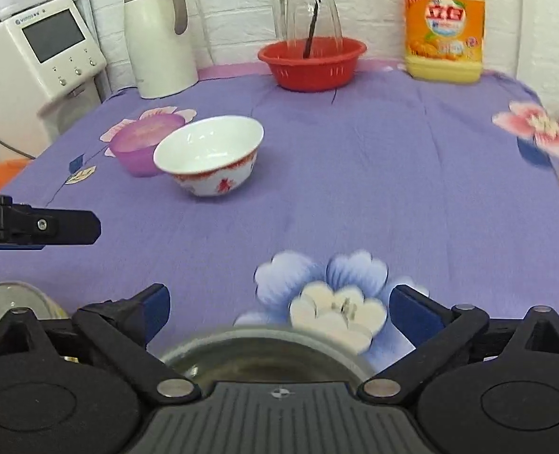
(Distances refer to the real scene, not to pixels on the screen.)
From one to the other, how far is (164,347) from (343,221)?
0.176 metres

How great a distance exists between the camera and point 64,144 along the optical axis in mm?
523

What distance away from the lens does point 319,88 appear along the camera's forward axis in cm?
52.5

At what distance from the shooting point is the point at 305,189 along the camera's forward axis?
340mm

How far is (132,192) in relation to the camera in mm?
374

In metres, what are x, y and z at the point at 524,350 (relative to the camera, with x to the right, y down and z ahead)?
(0.055, 0.029, 0.062)

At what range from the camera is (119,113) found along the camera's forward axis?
0.587 metres

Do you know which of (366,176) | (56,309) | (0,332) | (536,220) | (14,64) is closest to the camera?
(0,332)

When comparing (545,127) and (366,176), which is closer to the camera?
(366,176)

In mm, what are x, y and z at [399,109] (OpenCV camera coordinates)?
(169, -162, 452)

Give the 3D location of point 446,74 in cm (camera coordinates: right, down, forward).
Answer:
(28.3, -25.3, 50.7)

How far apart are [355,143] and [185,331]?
0.278m

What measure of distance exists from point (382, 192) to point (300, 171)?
0.292ft

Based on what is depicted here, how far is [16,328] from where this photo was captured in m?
0.069

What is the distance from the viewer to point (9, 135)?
645 mm

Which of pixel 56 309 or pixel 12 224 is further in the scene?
pixel 56 309

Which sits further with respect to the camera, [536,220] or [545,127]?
[545,127]

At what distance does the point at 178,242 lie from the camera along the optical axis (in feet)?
0.998

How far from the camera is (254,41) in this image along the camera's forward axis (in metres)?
0.650

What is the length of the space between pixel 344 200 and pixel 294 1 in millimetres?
351

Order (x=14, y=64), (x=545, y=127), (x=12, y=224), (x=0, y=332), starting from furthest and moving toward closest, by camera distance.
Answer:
(x=14, y=64)
(x=545, y=127)
(x=12, y=224)
(x=0, y=332)

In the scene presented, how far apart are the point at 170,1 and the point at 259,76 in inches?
9.03

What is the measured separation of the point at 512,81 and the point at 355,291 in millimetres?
549
